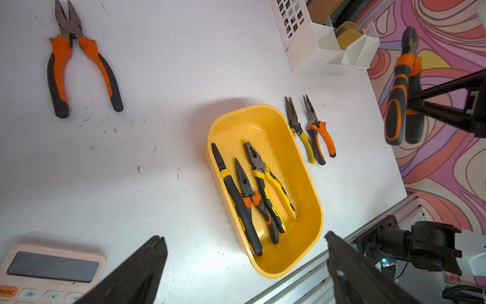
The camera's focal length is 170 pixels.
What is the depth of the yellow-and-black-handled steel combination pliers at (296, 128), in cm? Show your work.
True span ≈ 15.4 cm
Endpoints: (285, 101), (312, 164)
Span in the image = √((312 - 285)² + (164 - 101)²) = 69 px
Depth = focal length · true span / span in the image = 170 · 15.4 / 69 = 37.9 cm
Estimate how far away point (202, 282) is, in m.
0.258
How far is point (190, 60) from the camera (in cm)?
32.7
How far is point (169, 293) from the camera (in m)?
0.237
